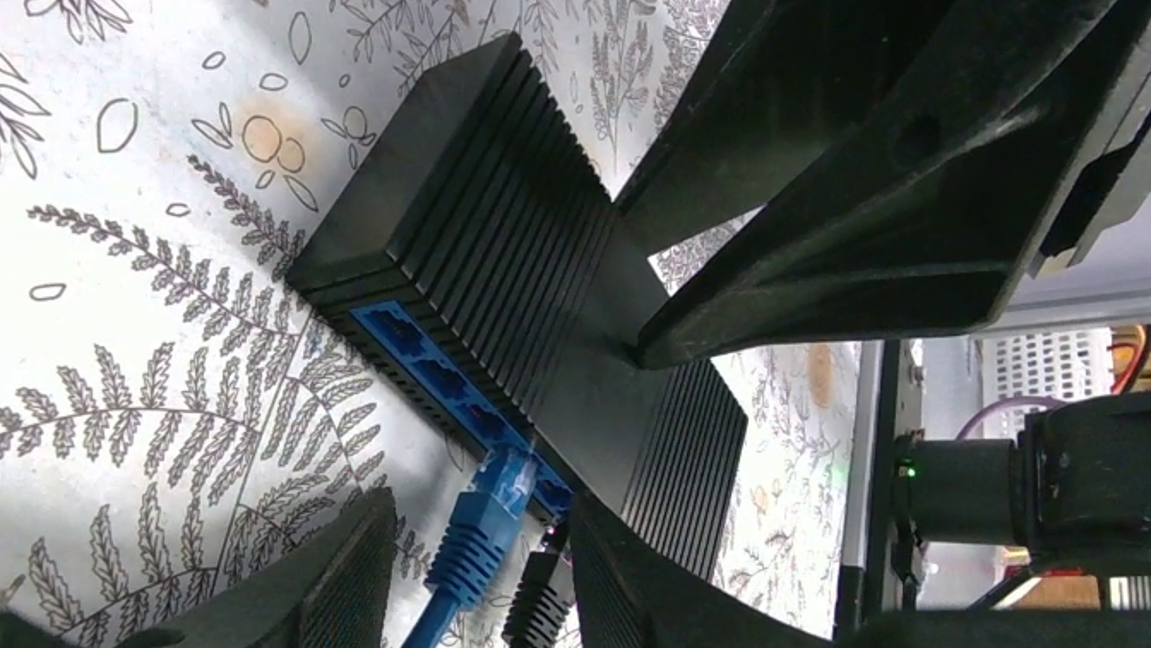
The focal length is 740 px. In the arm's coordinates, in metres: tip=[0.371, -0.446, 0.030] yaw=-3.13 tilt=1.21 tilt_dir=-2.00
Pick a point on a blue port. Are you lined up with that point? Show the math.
Blue port: pixel (384, 319)
Going straight down, the gripper lands at: (458, 498)
Offset right in the picture ≈ -0.023 m
Offset up in the picture ≈ 0.033 m
Picture right, in the arm's axes = (cos(yaw), sin(yaw)) = (cos(-3.13), sin(-3.13)) = (-1.000, -0.012)
Picture up, in the arm's axes = (-sin(yaw), cos(yaw)) = (0.012, -1.000)
Move = offset right × picture right + offset up × picture up = -0.023 × (-1.000, -0.012) + 0.033 × (0.012, -1.000) = (0.023, -0.033) m
Target = tip + move = (0.371, -0.446) + (0.023, -0.033) = (0.394, -0.479) m
Length of the move = √(0.023² + (-0.033)²) = 0.040 m
Lined up (within 0.02 m)? 0.040 ≥ 0.02, so no
